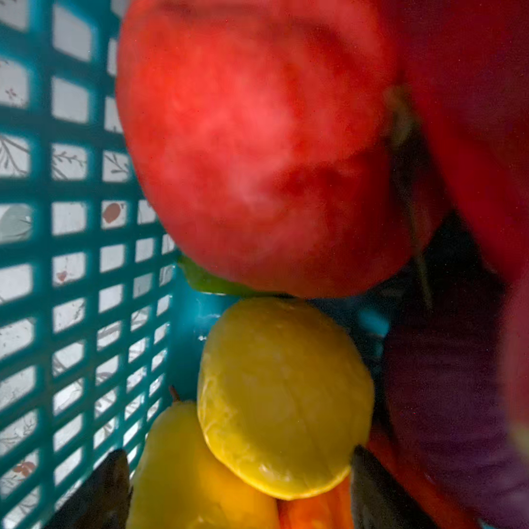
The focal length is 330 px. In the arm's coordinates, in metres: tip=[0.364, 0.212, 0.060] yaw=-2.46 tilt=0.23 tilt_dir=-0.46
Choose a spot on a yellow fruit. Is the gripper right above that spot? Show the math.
Yellow fruit: pixel (274, 450)
Spot straight below the gripper: (237, 462)
Error right in the picture ≈ 0.010 m
Error up in the picture ≈ 0.007 m
Picture right, in the arm's axes = (cos(yaw), sin(yaw)) = (cos(-2.46), sin(-2.46)) = (-0.777, -0.630)
Picture up, in the arm's axes = (-sin(yaw), cos(yaw)) = (0.630, -0.777)
Move = error right × picture right + error up × picture up = 0.010 × (-0.777, -0.630) + 0.007 × (0.630, -0.777) = (-0.003, -0.012) m
Goal = tip + move = (0.364, 0.212) + (-0.003, -0.012) = (0.361, 0.200) m
Distance to move = √((-0.003)² + (-0.012)²) = 0.012 m
Lined up (within 0.02 m)? 0.012 < 0.02, so yes
